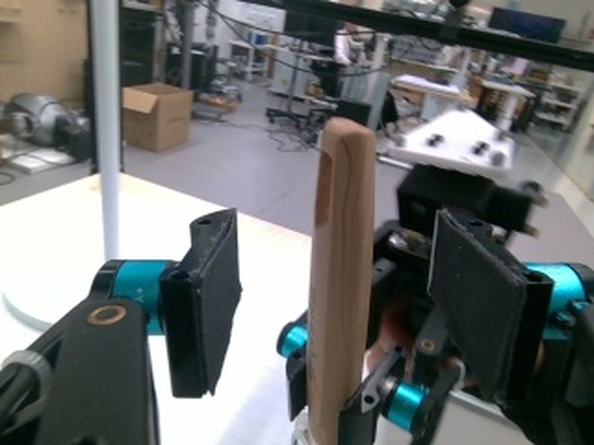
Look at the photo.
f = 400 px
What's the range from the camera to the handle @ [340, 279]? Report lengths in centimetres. 11.5
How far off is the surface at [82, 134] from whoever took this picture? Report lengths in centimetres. 221.9
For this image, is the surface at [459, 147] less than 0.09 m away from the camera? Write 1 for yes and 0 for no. 0
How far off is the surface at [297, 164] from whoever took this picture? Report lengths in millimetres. 2950
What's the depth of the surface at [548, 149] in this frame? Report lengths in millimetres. 4407
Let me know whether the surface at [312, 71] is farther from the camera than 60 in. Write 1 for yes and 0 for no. 1
